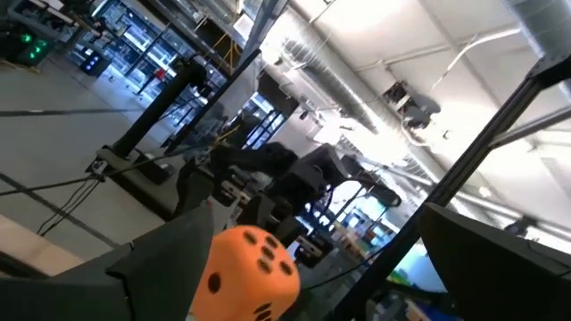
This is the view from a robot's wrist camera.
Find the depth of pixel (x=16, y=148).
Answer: Pixel (x=16, y=148) lies at roughly 224cm from the camera.
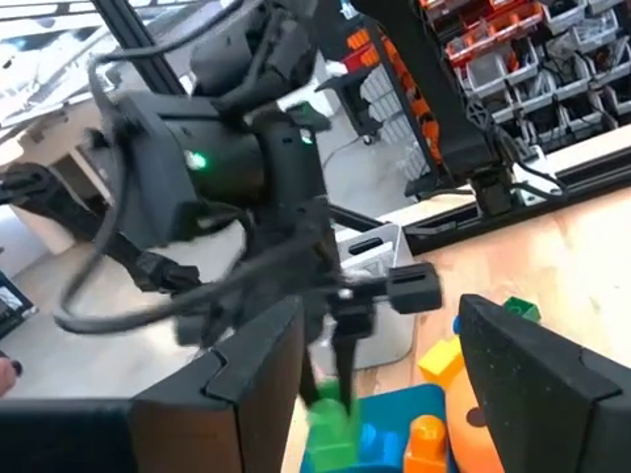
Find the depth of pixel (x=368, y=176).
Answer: Pixel (x=368, y=176) lies at roughly 368cm from the camera.
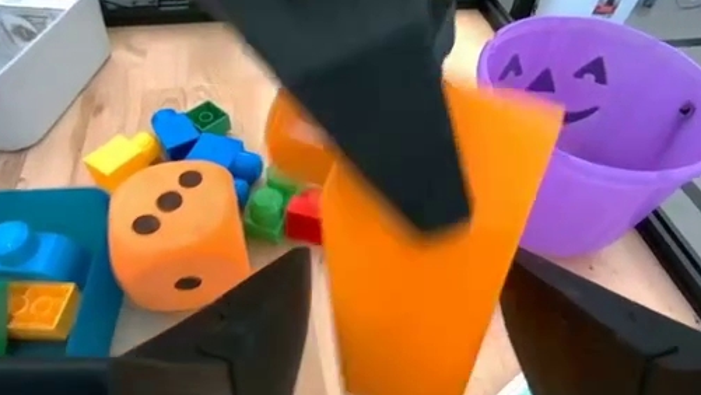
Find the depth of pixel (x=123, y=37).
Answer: Pixel (x=123, y=37) lies at roughly 54cm from the camera.
